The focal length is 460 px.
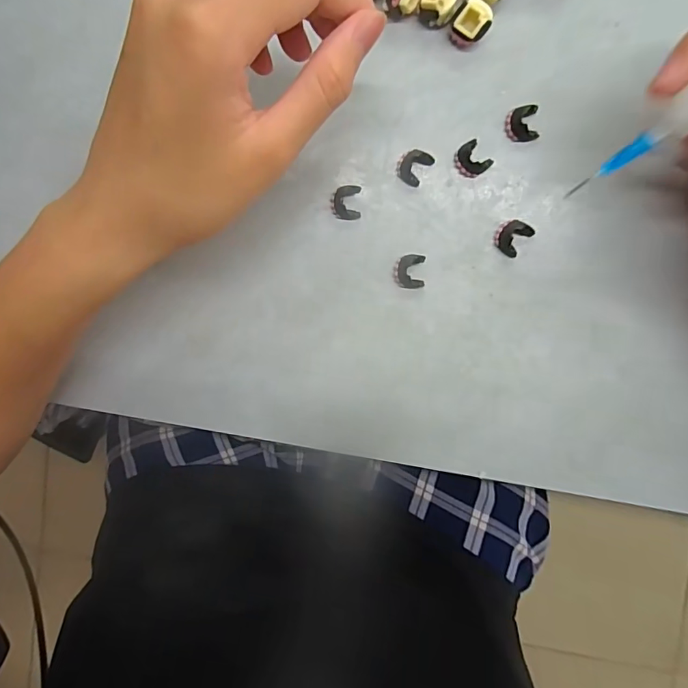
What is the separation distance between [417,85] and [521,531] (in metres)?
0.380

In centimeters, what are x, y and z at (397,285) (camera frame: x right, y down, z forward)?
(2.4, -2.9, 22.7)

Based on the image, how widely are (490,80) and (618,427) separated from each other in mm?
171

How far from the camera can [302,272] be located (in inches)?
8.83

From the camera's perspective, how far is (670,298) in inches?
9.08

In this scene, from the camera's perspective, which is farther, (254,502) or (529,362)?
(254,502)

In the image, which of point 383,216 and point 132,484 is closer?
point 383,216

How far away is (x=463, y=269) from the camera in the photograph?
8.93 inches

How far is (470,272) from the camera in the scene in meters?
0.227

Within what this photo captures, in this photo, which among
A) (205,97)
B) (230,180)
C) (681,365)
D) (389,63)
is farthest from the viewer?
(681,365)

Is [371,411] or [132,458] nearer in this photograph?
[371,411]

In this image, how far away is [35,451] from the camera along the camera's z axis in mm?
979

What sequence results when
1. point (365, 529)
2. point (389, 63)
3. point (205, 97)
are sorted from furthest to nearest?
point (365, 529), point (389, 63), point (205, 97)

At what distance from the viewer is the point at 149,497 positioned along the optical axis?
1.347ft

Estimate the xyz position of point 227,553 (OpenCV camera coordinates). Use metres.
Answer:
(-0.096, 0.165, 0.381)

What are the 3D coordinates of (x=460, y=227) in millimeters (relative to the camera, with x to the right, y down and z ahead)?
(53, -56, 225)

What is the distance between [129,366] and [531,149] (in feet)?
0.717

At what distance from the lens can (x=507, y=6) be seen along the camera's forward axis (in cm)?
21.0

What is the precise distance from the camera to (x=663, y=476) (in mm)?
248

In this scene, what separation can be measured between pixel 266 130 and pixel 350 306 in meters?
0.103

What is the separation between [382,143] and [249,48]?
0.337 feet

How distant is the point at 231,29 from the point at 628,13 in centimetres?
19.3

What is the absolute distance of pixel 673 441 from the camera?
24.4 cm
